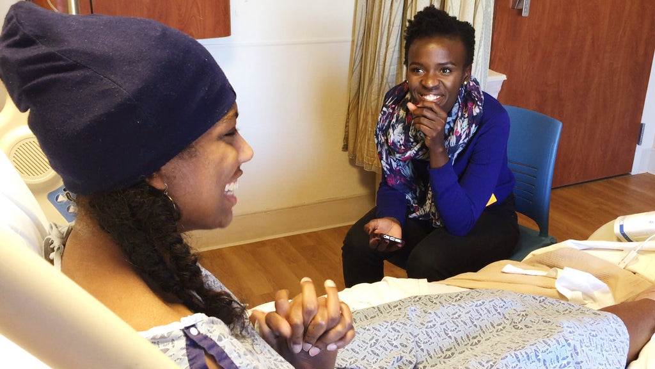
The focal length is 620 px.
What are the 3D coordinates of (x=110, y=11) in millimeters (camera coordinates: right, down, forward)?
(-596, -474, 1707)

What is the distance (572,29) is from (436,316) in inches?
88.8

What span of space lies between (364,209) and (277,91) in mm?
763

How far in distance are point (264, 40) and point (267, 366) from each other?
1.84m

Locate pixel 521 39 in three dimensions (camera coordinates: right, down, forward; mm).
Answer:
(928, -693, 2965)

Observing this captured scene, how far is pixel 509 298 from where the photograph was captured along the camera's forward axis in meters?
1.34

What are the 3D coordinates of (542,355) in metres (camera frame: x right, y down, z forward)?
(0.40, 0.32, 1.15)

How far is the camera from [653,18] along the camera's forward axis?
3211 mm

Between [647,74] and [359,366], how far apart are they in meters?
2.88

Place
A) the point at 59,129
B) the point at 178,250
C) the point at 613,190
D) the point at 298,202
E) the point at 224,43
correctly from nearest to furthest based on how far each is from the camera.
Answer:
the point at 59,129, the point at 178,250, the point at 224,43, the point at 298,202, the point at 613,190

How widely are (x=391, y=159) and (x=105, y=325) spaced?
167cm

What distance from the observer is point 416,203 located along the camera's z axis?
75.7 inches

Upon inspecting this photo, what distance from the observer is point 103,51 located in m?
0.68

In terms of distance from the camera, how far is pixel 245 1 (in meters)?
2.39

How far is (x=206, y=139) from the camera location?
2.65ft

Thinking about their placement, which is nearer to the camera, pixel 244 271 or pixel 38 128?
pixel 38 128

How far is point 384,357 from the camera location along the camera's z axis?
1211mm

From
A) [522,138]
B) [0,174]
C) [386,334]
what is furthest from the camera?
[522,138]

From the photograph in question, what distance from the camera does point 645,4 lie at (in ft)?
10.4

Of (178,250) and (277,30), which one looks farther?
(277,30)

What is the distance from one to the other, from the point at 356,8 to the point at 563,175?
61.5 inches

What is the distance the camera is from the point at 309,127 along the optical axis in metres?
2.71

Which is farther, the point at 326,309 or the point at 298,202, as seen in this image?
the point at 298,202
